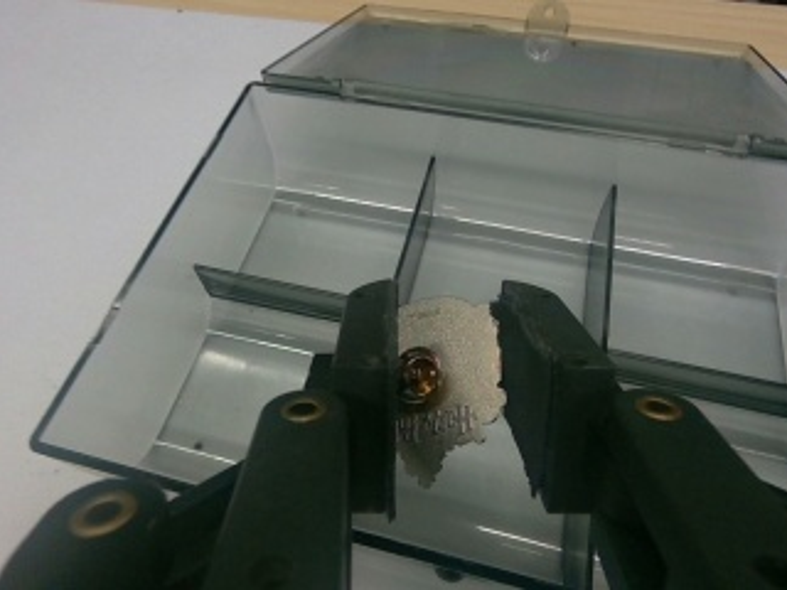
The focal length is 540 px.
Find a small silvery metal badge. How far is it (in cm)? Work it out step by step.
Position in the image: (453, 399)
Opposite edges: (450, 449), (453, 299)
Size in pixels = √((453 - 450)² + (449 - 299)²) = 150 px
True size ≈ 2.6 cm
Depth = focal length · true size / size in pixels = 540 · 2.6 / 150 = 9.4 cm
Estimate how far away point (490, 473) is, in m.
0.147
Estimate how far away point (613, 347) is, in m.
0.166
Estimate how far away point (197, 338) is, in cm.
16.6
